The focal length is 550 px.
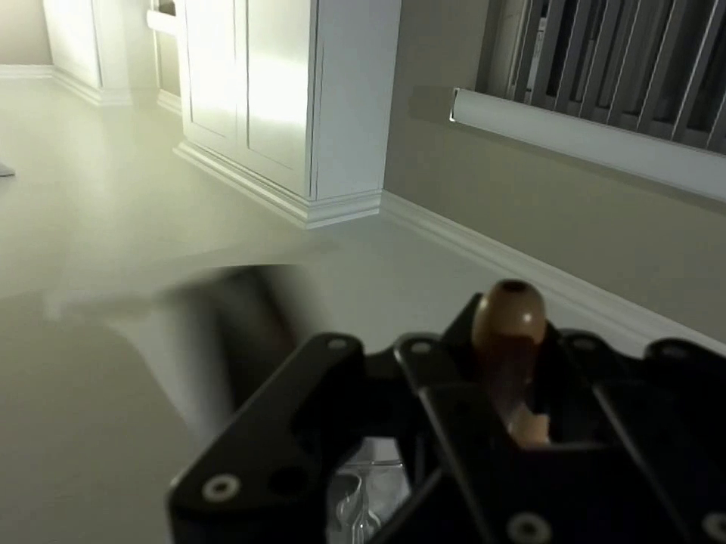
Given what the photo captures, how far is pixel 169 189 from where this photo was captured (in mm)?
2018

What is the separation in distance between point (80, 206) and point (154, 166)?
487 mm

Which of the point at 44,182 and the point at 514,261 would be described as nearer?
the point at 514,261

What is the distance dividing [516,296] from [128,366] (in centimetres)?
108.5

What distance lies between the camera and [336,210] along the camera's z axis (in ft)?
6.095

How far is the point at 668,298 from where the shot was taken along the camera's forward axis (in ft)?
4.140

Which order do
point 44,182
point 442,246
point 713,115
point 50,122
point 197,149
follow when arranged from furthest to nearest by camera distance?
1. point 50,122
2. point 197,149
3. point 44,182
4. point 442,246
5. point 713,115

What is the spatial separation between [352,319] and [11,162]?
159.4 centimetres

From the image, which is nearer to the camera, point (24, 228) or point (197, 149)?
point (24, 228)

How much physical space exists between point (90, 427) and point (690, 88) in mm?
1329

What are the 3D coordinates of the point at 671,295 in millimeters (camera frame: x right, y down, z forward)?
(721, 54, 1256)

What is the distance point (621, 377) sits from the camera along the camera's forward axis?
0.113 metres

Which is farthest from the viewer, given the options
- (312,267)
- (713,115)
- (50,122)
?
(50,122)

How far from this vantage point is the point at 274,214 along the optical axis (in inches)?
73.59

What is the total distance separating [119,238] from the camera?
160.5 cm

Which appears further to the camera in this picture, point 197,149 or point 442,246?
point 197,149

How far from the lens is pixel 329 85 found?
1.688 m

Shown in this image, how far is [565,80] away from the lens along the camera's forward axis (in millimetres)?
1402

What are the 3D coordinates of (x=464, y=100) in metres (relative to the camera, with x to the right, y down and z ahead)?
(0.291, -0.491, 1.567)

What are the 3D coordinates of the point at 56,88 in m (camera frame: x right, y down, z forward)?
(-1.765, -1.061, 3.327)

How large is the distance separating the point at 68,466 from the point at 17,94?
2.962 metres

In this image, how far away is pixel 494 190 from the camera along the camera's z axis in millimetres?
1587

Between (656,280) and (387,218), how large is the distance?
0.911m
